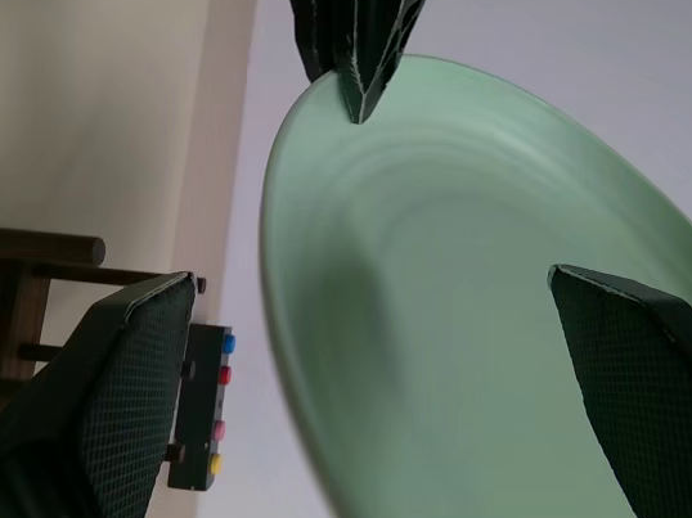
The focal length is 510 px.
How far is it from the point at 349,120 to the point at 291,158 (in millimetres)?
40

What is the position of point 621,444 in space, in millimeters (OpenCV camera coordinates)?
(43, 29, 81)

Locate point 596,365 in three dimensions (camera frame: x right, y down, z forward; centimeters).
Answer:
(4.3, 1.8, 8.9)

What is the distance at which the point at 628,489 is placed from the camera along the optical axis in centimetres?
7.9

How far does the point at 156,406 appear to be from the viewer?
79 millimetres

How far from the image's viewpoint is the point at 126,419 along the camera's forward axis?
0.068 meters

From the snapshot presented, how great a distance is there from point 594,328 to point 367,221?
74 mm

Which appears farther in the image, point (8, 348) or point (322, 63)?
point (8, 348)

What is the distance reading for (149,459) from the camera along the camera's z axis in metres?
0.077

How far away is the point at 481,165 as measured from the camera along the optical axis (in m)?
0.193

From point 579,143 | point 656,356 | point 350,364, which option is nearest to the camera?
point 656,356

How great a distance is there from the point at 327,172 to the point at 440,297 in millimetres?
47

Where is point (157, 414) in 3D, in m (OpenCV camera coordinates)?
(-0.030, 0.025, 0.080)

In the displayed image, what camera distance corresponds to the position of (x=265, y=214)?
10.7 centimetres

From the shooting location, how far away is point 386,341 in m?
0.125

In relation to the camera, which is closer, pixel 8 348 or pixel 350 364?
pixel 350 364

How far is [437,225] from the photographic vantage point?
0.163 metres

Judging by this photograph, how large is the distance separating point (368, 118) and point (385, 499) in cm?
11.6

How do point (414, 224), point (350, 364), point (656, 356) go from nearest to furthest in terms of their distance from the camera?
point (656, 356) → point (350, 364) → point (414, 224)

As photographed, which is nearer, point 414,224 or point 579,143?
point 414,224

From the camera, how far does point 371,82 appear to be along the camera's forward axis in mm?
144
